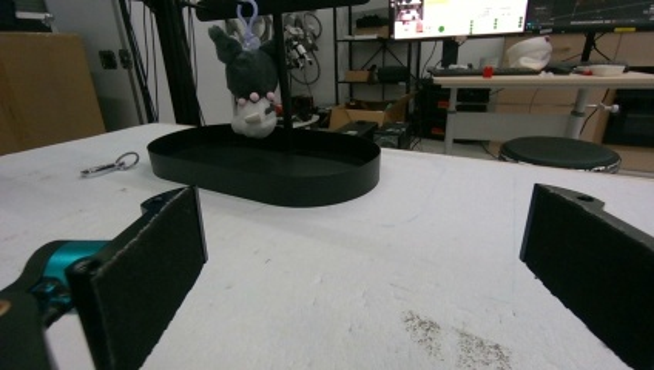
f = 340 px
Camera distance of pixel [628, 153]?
The depth of pixel [628, 153] is 80.0 inches.

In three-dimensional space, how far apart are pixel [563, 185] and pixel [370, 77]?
The real-world distance between pixel [563, 185] and pixel [370, 77] is approximately 108.4 inches.

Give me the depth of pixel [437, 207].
From the lens, pixel [437, 207] is about 11.5 inches away.

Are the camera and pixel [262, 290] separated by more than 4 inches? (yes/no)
yes

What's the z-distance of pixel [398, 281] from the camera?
Pixel [398, 281] lies at roughly 8.0 inches from the camera.

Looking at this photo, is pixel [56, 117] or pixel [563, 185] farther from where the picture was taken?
Between pixel [56, 117] and pixel [563, 185], the greater distance from the camera belongs to pixel [56, 117].

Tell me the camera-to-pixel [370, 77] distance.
Pixel [370, 77] sits 114.7 inches from the camera.

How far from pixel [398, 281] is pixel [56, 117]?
Measured point to point, pixel [56, 117] and pixel [398, 281] are 70.2 inches apart.

